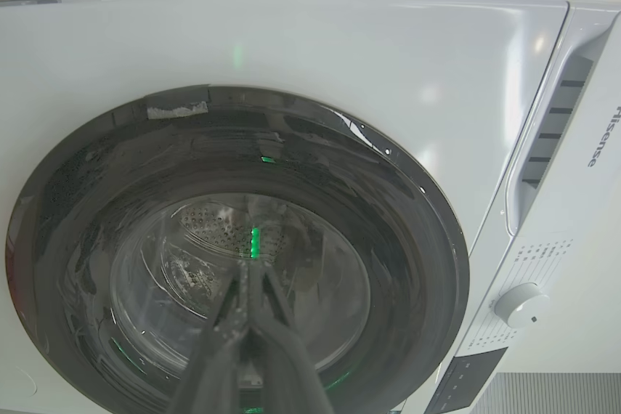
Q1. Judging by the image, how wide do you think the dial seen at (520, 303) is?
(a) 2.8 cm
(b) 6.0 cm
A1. b

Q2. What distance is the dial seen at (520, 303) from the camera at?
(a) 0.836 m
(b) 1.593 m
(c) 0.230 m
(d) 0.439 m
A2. d

